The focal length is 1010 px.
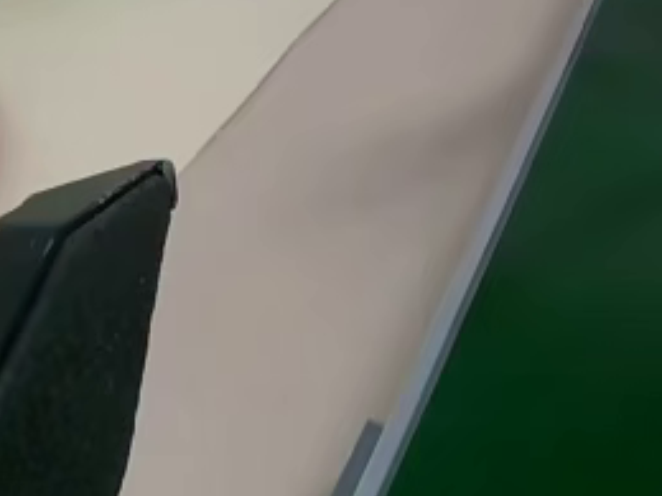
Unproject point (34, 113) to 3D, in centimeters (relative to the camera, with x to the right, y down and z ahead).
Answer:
(-12.9, -6.0, 44.9)

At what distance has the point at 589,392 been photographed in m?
0.28

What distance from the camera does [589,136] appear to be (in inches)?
13.92

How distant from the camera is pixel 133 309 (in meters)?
0.09

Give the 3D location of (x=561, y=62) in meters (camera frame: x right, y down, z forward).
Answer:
(0.091, -0.073, 0.385)

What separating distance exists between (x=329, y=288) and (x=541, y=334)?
116mm

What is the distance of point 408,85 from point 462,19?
6.9cm

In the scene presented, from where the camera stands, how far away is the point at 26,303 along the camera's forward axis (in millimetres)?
72

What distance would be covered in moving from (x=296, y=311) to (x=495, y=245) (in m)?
0.10

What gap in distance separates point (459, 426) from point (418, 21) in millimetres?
298

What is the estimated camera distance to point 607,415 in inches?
10.72

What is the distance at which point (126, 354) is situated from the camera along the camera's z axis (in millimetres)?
93

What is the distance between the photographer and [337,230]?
41.1 centimetres

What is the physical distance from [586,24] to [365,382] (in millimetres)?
174

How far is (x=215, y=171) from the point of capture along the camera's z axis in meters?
0.43

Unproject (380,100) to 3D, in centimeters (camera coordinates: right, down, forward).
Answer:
(2.4, -7.0, 47.0)

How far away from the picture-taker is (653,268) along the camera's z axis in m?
0.31
